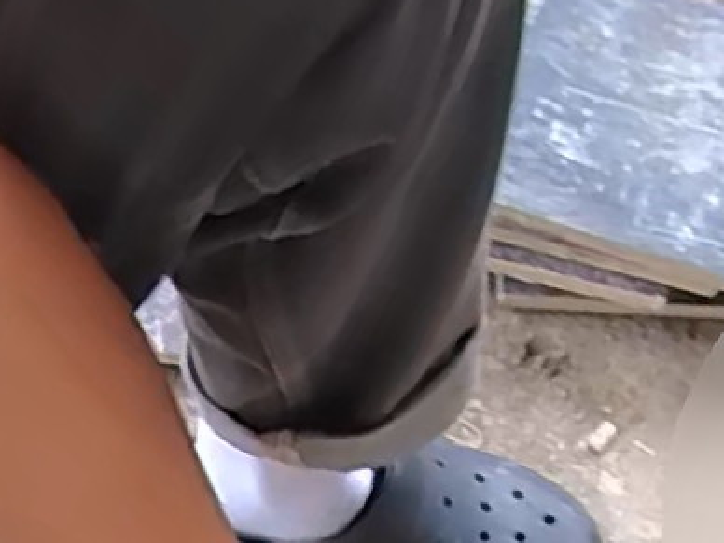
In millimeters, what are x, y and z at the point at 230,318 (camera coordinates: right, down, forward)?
(-49, 18, 410)

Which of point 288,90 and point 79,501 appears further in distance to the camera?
point 79,501

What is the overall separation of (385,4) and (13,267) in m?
0.109

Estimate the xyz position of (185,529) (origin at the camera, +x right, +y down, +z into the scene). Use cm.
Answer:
(-5.5, 8.0, 34.1)

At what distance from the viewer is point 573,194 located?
746 millimetres

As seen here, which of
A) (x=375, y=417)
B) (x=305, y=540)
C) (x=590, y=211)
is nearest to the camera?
(x=375, y=417)

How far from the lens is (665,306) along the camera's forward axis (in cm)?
77.2

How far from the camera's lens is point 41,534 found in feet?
1.103

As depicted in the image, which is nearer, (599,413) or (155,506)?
(155,506)

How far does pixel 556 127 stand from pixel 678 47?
13.5 cm

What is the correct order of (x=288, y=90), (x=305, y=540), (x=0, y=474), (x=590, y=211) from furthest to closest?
(x=590, y=211) → (x=305, y=540) → (x=0, y=474) → (x=288, y=90)

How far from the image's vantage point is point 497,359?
2.514ft

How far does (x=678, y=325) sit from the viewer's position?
78.6cm

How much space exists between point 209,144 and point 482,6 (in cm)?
8.8

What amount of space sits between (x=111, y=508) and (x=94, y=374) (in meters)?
0.055

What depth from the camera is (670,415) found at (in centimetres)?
74.9

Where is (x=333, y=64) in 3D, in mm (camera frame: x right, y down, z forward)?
(-7, -51, 273)

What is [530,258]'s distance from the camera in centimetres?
74.9

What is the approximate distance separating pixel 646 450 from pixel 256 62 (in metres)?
0.533

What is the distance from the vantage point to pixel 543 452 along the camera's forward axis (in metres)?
0.738

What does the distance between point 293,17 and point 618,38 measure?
60.4 cm

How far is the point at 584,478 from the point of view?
72.8cm
